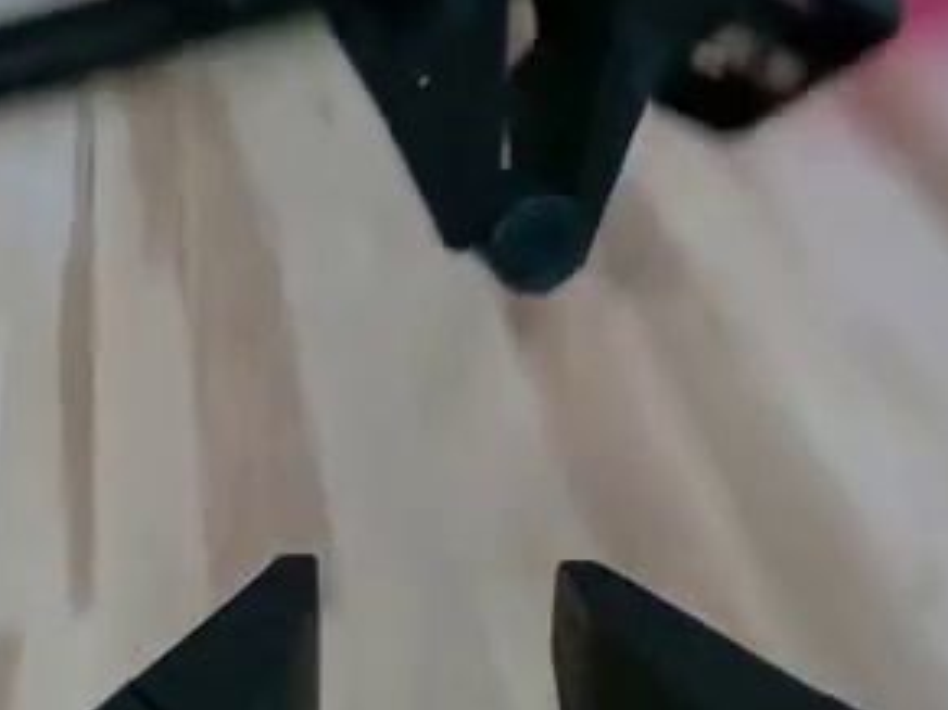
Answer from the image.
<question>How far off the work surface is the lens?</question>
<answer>31.4 cm</answer>
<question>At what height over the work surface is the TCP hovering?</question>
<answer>21.9 cm</answer>
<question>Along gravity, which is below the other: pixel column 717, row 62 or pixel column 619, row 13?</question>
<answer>Pixel column 717, row 62</answer>
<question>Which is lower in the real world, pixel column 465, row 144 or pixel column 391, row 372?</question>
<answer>Pixel column 391, row 372</answer>
